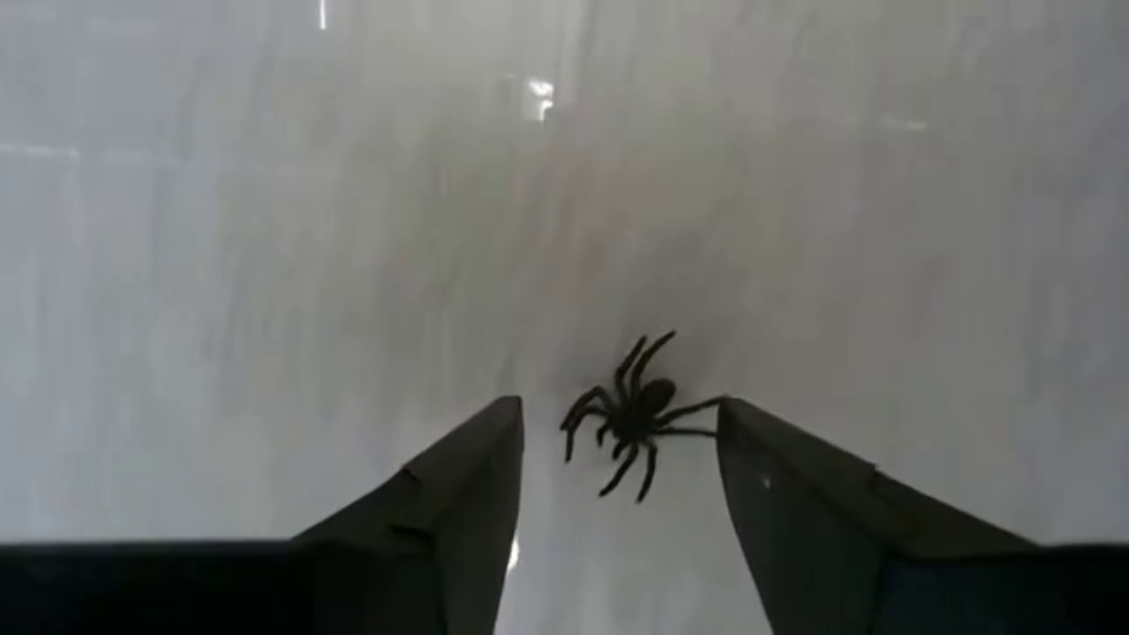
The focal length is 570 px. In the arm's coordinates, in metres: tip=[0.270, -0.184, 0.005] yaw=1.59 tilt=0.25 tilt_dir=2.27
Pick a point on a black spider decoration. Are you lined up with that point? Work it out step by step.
Black spider decoration: at (639, 415)
Where the gripper would land: (610, 407)
Gap right in the picture ≈ 0.006 m
Gap up in the picture ≈ -0.002 m
Picture right, in the arm's axes = (cos(yaw), sin(yaw)) = (cos(1.59), sin(1.59)) = (-0.019, 1.000)
Picture up, in the arm's axes = (-sin(yaw), cos(yaw)) = (-1.000, -0.019)
Move = gap right × picture right + gap up × picture up = 0.006 × (-0.019, 1.000) + (-0.002) × (-1.000, -0.019) = (0.002, 0.006) m
New position = tip + move = (0.270, -0.184) + (0.002, 0.006) = (0.272, -0.178) m
Distance to move = √(0.002² + 0.006²) = 0.006 m
Lined up (within 0.02 m)? 0.006 < 0.02, so yes
